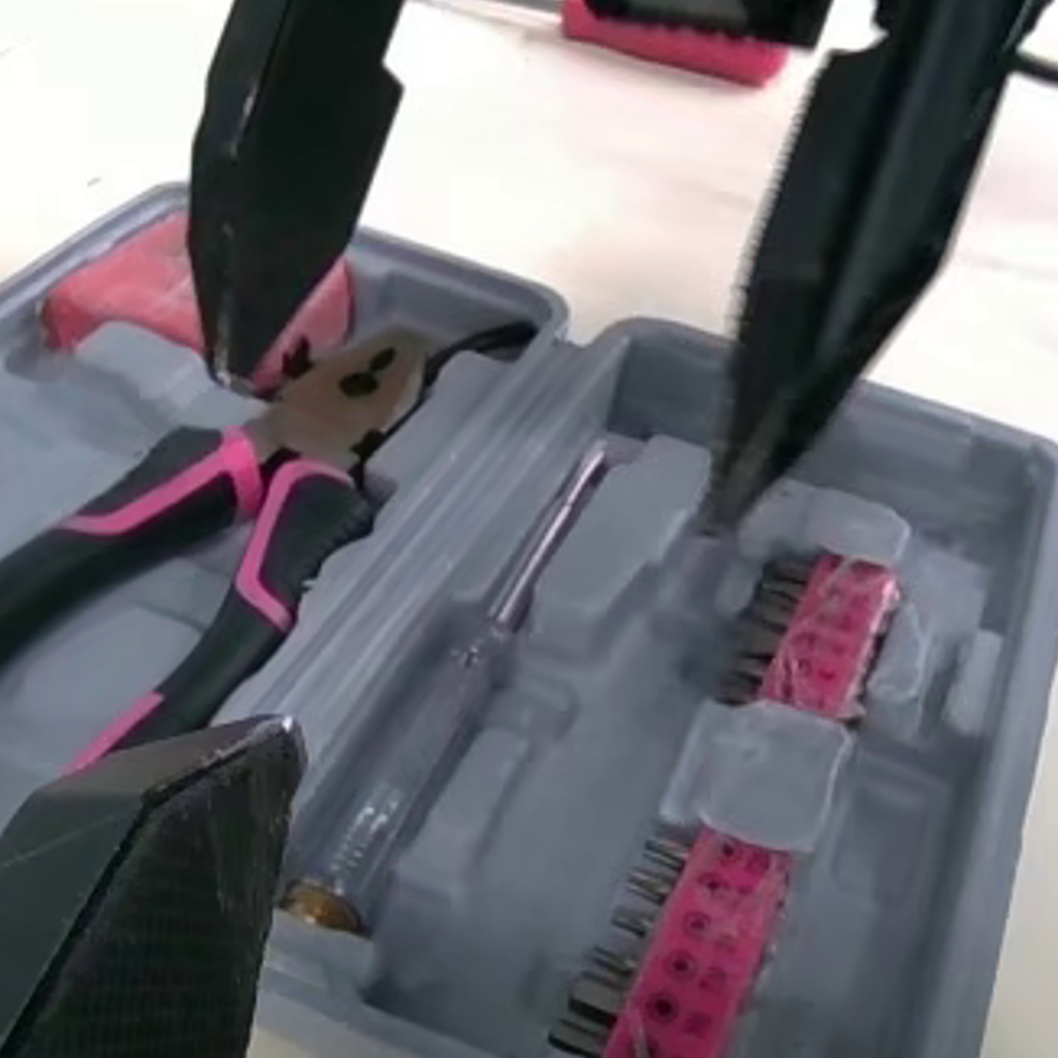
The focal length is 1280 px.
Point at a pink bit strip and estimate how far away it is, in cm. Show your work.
Location: (718, 920)
Edges: (652, 941), (754, 982)
Apparent size = √((754 - 652)² + (982 - 941)²) = 110 px
True size ≈ 1.7 cm
Depth = focal length · true size / apparent size = 1280 · 1.7 / 110 = 19.8 cm
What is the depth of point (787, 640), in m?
0.248
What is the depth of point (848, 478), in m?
0.296
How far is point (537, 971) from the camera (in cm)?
19.7
